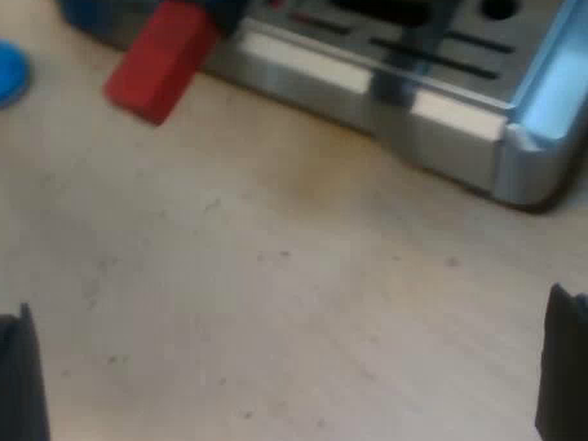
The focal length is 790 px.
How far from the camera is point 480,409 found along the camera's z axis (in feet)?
1.159

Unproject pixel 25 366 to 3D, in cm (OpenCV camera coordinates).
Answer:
(-3.6, 2.0, 10.7)

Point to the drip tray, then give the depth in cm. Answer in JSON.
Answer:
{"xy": [420, 34], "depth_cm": 38.2}

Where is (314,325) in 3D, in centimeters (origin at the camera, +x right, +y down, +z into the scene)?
(1.0, 5.2, 39.1)

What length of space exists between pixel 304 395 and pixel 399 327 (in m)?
0.056

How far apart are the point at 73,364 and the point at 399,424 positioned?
6.84 inches

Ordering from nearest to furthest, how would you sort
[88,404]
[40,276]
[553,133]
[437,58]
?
[553,133]
[437,58]
[88,404]
[40,276]

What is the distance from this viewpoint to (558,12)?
36.6cm

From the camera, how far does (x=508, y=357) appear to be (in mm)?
360

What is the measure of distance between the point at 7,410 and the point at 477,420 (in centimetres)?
28.4

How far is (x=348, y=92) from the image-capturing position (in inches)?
15.29

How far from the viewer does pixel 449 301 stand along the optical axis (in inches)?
14.89

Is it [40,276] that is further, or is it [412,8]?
[40,276]

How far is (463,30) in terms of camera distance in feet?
1.234

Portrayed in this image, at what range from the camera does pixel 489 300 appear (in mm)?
374

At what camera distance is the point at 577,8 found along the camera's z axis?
0.366 meters

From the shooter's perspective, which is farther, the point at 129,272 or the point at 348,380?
the point at 129,272

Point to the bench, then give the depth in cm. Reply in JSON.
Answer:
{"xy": [278, 267], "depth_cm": 41.0}

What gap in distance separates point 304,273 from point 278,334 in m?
0.034
